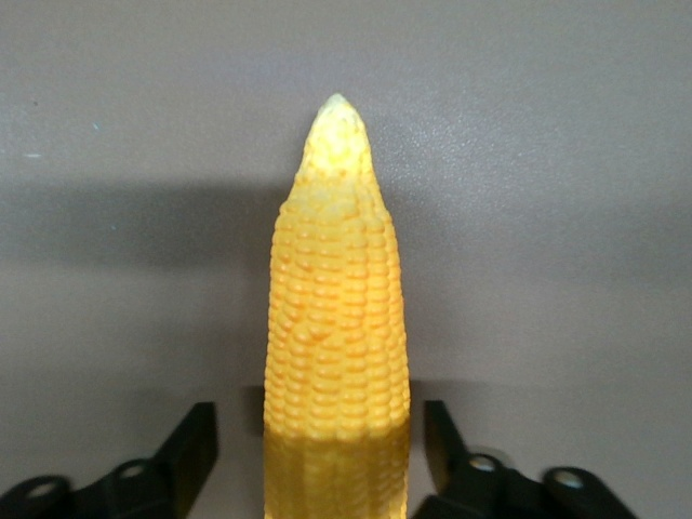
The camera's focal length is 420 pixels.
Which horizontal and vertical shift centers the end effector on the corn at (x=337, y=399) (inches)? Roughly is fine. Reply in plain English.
0 inches to the right and 1 inch up to line up with the corn.
